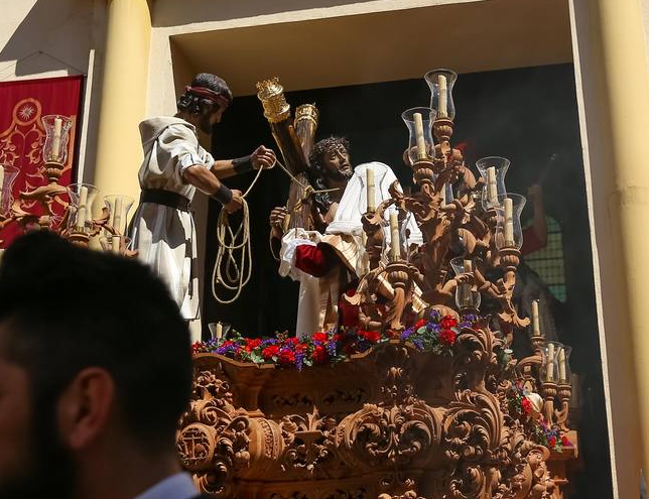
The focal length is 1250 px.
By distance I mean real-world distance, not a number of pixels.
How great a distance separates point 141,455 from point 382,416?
5258mm

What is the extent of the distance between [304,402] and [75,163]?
3143mm

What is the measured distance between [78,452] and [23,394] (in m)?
0.15

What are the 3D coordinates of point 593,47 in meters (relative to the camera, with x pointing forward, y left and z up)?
(9.15, -1.98, 1.48)

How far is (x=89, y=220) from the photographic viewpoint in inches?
329

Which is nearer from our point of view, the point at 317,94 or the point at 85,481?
the point at 85,481

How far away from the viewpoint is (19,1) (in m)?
10.7

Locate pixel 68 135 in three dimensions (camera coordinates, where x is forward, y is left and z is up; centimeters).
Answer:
(919, 190, 85)

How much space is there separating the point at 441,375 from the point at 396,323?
1.37 feet

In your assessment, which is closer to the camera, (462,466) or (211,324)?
(462,466)

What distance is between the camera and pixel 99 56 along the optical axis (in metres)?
10.2

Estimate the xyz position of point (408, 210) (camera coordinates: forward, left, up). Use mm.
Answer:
(7762, -524, 246)

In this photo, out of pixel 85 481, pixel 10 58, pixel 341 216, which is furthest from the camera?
pixel 10 58

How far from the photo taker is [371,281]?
26.0 feet

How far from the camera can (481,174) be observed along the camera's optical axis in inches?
316

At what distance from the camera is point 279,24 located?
9.95m

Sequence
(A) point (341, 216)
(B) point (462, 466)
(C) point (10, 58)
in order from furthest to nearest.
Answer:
(C) point (10, 58) → (A) point (341, 216) → (B) point (462, 466)

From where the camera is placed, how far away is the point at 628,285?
830 cm

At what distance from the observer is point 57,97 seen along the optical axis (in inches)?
401

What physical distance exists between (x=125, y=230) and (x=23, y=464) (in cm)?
631

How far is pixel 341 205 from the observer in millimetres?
8942

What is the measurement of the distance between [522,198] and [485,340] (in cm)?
112

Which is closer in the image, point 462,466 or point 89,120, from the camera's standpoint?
point 462,466
